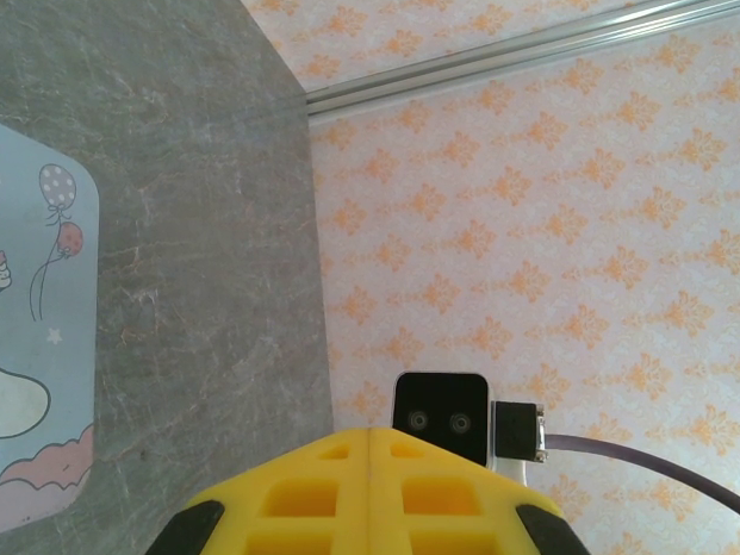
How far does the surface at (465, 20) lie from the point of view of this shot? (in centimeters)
about 64.5 cm
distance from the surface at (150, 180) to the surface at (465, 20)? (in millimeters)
about 510 mm
